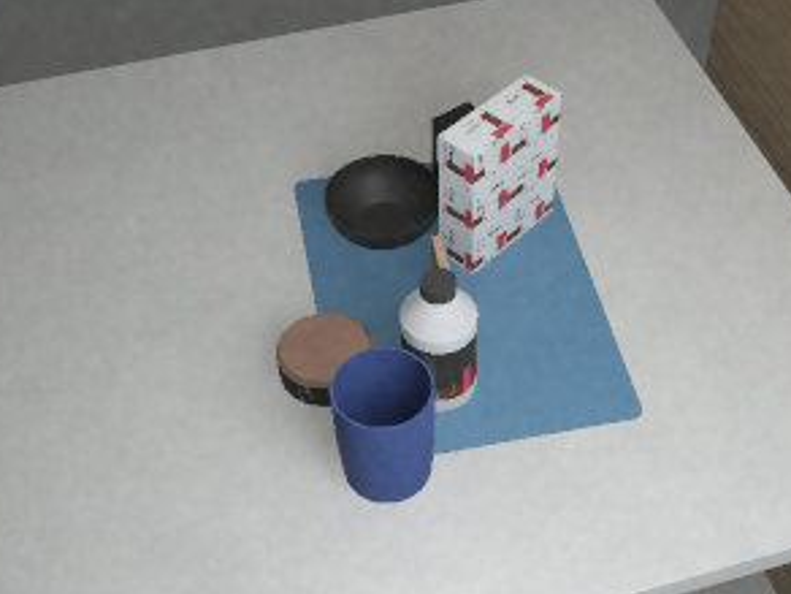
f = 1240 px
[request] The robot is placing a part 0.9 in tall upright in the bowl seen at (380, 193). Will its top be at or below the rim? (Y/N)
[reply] Y
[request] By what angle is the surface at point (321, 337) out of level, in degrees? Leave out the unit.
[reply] 0
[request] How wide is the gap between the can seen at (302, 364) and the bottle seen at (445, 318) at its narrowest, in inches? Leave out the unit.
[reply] 1.0
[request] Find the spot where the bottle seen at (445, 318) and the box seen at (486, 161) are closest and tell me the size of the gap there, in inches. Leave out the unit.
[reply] 3.9
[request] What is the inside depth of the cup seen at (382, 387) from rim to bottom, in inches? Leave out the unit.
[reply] 4.0
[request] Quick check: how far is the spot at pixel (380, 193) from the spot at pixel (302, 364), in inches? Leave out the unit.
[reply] 9.8
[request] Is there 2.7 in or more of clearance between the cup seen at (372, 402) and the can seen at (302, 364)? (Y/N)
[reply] N
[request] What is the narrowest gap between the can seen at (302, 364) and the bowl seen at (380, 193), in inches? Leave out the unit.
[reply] 3.5
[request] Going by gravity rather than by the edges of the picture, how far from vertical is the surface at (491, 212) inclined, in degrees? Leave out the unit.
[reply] 0
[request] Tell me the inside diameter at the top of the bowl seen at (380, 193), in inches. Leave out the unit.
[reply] 4.4
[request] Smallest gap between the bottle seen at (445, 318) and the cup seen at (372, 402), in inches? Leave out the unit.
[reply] 1.0
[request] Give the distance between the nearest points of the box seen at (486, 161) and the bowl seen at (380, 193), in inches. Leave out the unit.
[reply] 0.4
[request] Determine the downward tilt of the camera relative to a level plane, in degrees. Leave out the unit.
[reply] 48
